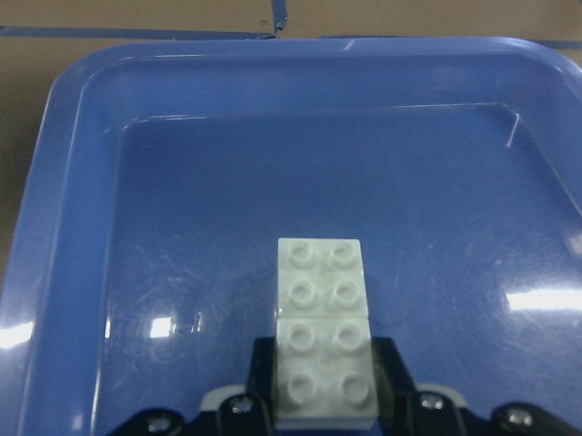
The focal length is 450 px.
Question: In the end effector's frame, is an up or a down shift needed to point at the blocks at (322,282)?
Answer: Up

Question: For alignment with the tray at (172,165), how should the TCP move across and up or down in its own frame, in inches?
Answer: Left 2.7 inches, then up 2.8 inches

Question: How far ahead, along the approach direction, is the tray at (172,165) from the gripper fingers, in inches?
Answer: 2.4 inches

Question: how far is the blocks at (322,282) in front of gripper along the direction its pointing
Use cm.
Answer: 0.7 centimetres

